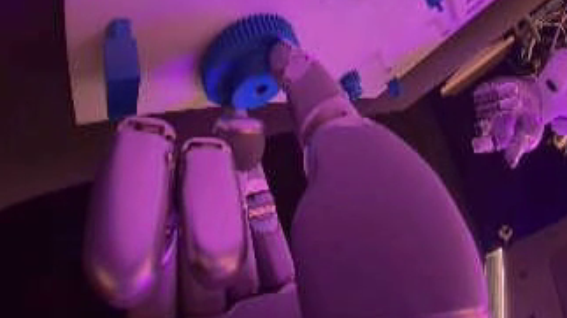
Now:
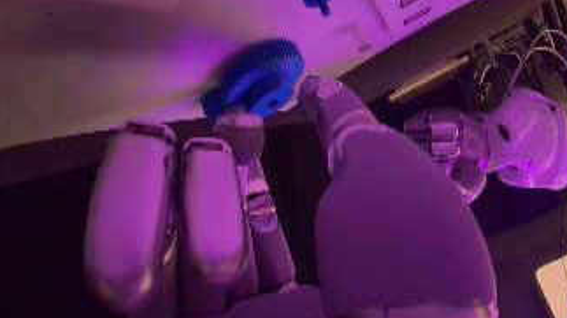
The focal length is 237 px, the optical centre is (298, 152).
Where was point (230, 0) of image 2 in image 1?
[390, 7]
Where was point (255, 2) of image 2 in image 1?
[399, 8]
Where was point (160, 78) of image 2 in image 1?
[334, 58]
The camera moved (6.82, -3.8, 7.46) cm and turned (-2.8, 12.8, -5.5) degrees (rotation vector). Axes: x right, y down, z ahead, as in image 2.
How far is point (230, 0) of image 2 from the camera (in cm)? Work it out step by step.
Match in image 1: (390, 7)
Lens distortion: too large to triangulate
Estimated depth ≈ 8.8 cm
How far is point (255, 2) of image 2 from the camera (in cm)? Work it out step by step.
Match in image 1: (399, 8)
Lens distortion: too large to triangulate
Estimated depth ≈ 9.6 cm
